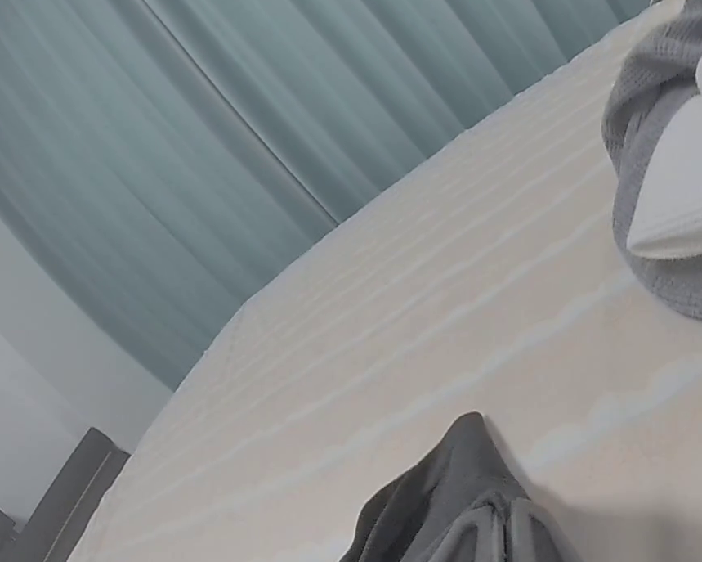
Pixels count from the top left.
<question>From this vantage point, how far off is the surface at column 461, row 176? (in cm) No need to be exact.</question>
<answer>66</answer>
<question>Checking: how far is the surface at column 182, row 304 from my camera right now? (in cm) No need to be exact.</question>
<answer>215</answer>
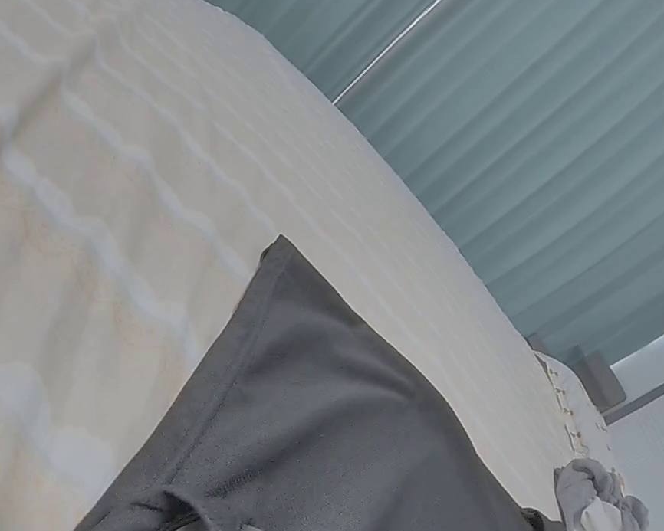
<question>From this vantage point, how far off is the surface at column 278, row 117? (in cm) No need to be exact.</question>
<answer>57</answer>
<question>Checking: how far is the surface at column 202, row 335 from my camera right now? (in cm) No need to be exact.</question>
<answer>18</answer>
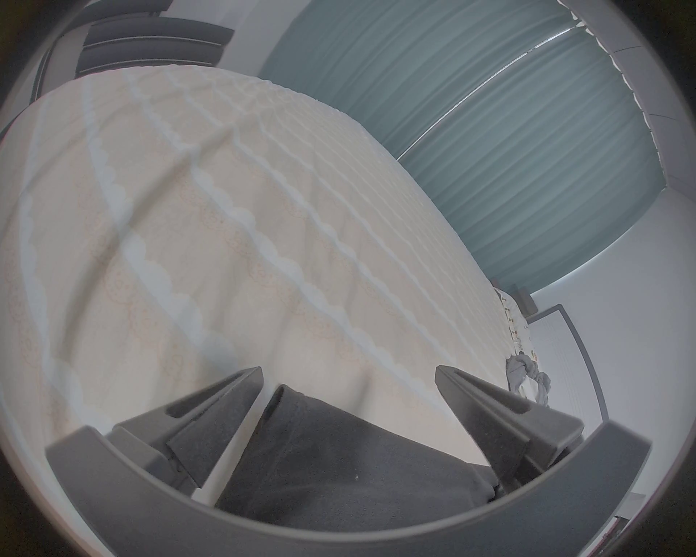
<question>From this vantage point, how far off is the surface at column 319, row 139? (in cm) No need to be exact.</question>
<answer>34</answer>
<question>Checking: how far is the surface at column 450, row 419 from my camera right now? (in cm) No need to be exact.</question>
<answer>18</answer>
